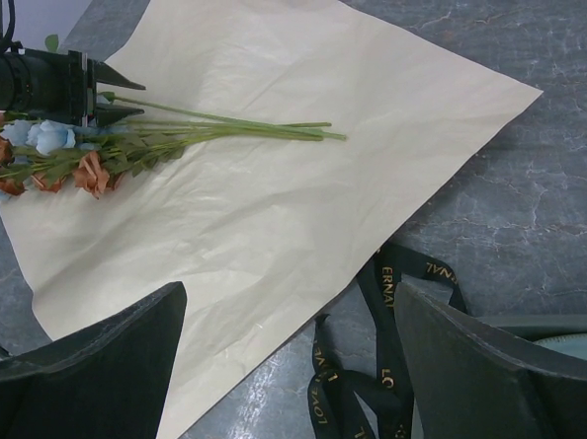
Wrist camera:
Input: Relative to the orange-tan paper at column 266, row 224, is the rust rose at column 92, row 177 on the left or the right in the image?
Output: left
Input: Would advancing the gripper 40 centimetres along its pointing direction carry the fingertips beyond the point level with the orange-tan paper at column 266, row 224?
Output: yes
